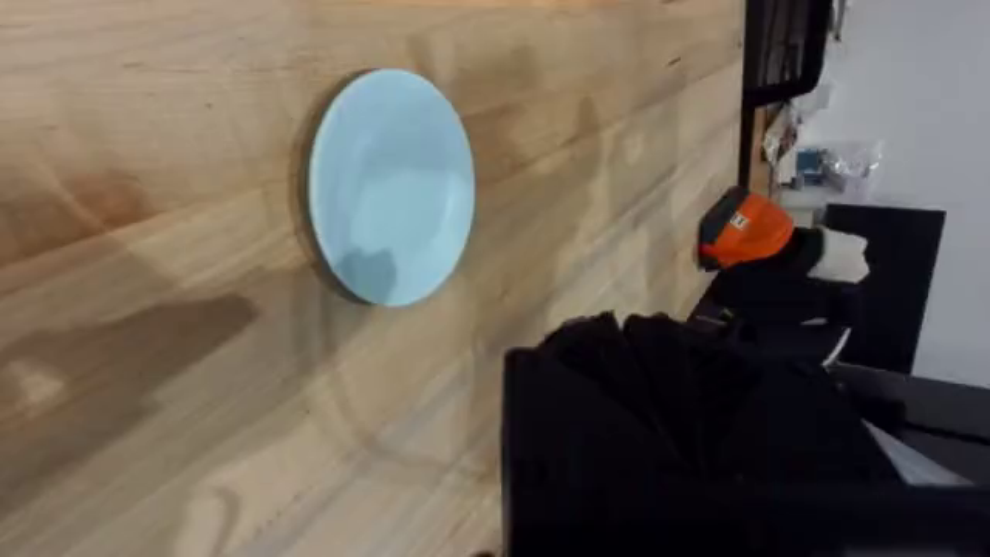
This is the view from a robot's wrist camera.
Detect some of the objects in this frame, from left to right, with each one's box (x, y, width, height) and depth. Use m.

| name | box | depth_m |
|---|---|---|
| light blue plate | [309, 70, 166, 236] | 0.278 |
| clear plastic bag | [798, 141, 85, 59] | 2.185 |

